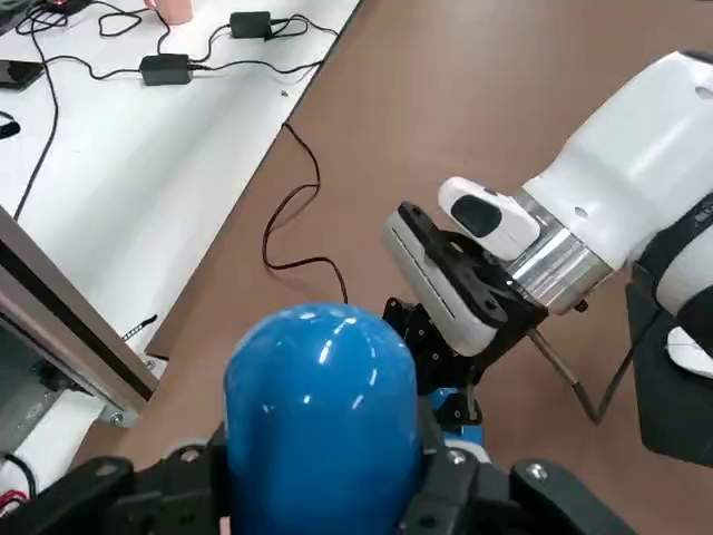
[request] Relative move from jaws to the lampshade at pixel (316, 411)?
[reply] Left: 0.0 cm; up: 2.6 cm; back: 5.4 cm.
